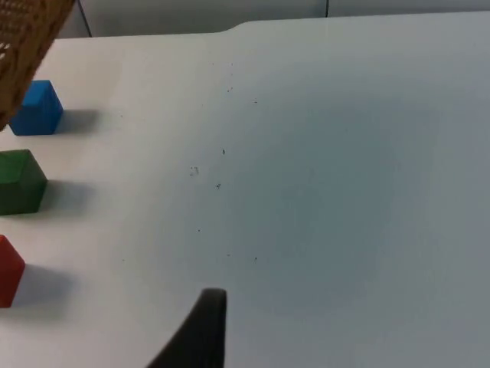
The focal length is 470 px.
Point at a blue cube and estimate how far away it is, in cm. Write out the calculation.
Pixel: (35, 109)
Opposite edges: (27, 135), (53, 88)
Size in pixels = √((53 − 27)² + (135 − 88)²) = 54 px
Physical size ≈ 6.8 cm
Depth = focal length × physical size ÷ size in pixels = 470 × 6.8 ÷ 54 = 59.2 cm
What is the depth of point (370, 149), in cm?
55.0
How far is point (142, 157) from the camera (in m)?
0.57
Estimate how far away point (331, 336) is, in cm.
40.4
